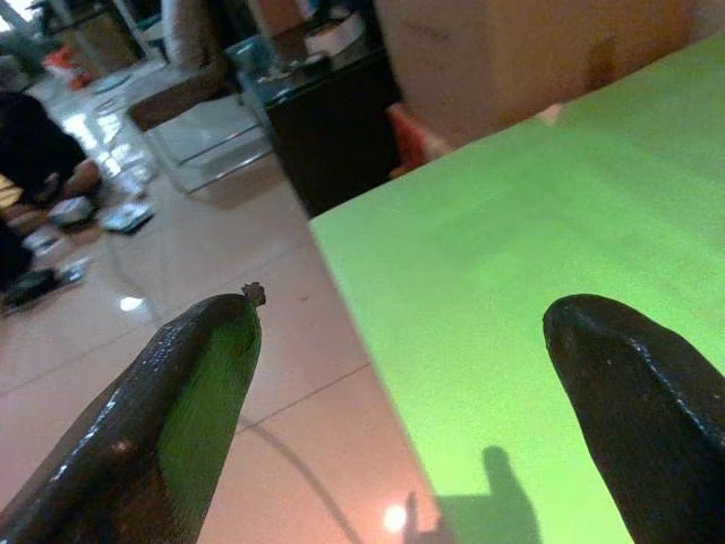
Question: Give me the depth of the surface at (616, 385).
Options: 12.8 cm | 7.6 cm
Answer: 7.6 cm

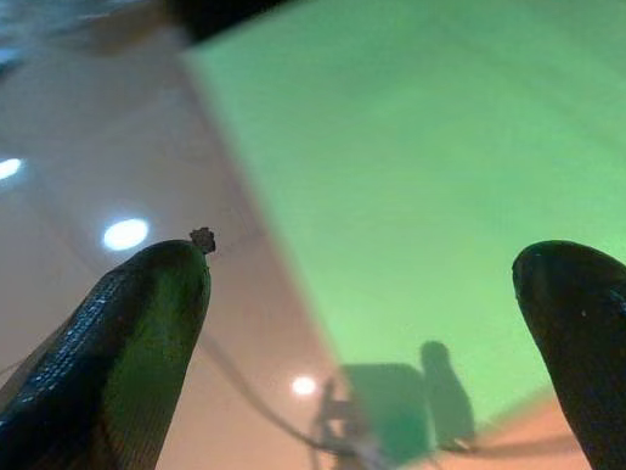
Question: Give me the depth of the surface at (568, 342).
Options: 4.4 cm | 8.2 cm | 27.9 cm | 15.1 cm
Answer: 8.2 cm

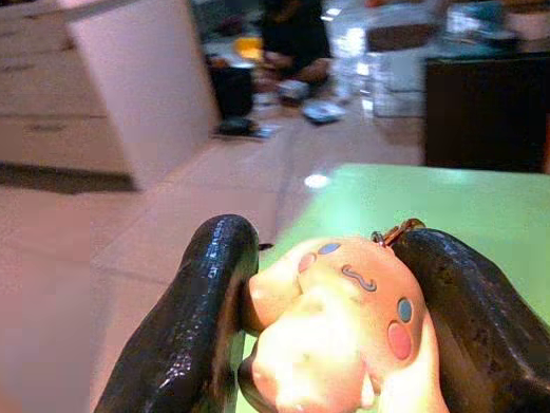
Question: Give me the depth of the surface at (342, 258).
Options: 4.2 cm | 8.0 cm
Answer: 8.0 cm

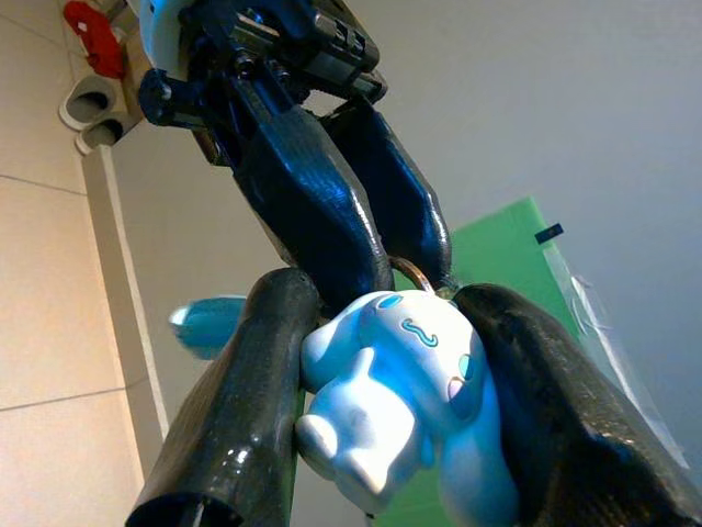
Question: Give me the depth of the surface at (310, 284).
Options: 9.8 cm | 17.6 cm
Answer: 9.8 cm

